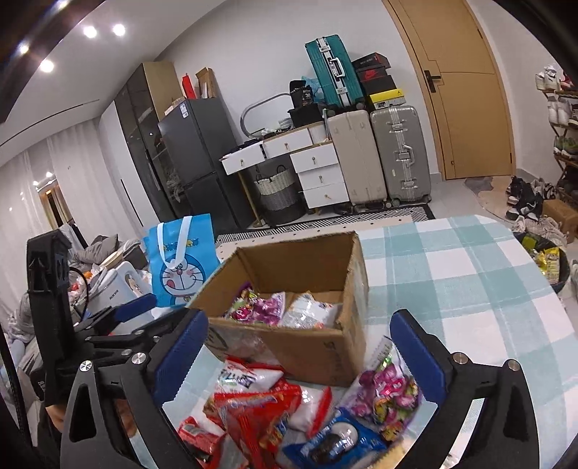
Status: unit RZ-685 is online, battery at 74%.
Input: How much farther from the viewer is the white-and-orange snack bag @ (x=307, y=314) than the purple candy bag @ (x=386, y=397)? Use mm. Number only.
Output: 88
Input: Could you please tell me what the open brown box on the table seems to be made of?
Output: Cardboard
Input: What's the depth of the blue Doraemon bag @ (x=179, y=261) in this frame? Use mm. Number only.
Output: 551
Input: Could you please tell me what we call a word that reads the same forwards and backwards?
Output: A palindrome
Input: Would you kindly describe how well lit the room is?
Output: Brightly lit
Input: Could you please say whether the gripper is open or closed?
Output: The gripper is open.
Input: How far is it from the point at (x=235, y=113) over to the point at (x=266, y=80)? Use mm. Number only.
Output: 510
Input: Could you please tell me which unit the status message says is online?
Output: RZ-685
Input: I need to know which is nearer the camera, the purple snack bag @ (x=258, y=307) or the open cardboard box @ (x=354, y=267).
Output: open cardboard box
